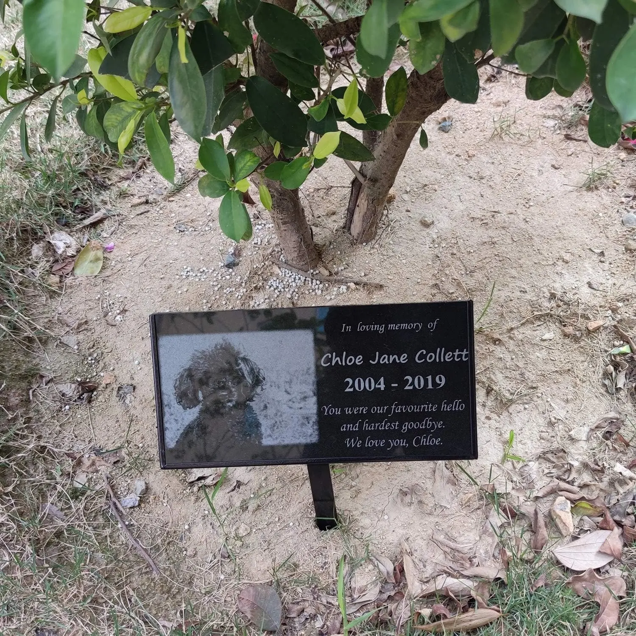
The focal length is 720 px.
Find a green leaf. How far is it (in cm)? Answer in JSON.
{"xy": [187, 93], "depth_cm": 42.4}
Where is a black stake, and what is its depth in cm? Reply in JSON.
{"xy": [322, 495], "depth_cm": 70.8}
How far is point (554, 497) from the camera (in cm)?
75.4
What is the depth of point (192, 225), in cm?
97.2
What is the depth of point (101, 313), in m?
0.897
